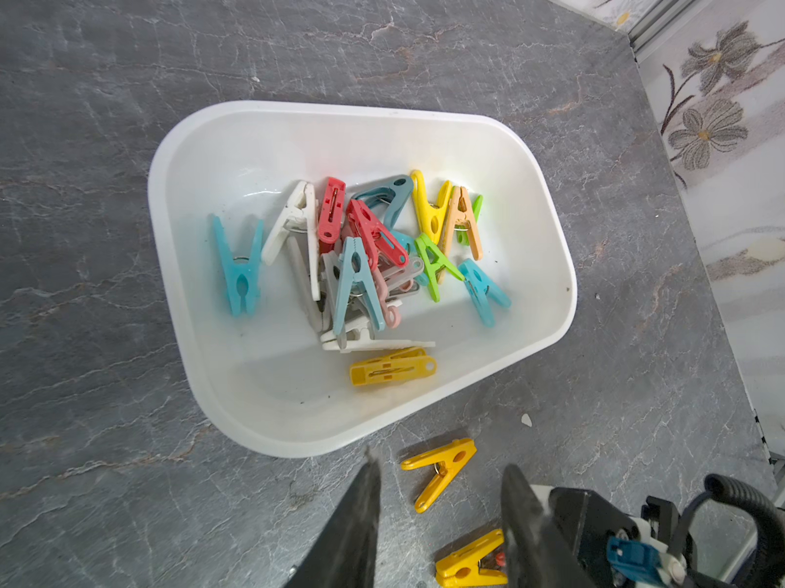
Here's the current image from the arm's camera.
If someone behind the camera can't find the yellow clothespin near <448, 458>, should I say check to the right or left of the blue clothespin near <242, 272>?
right
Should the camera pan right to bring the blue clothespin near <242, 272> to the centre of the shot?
no
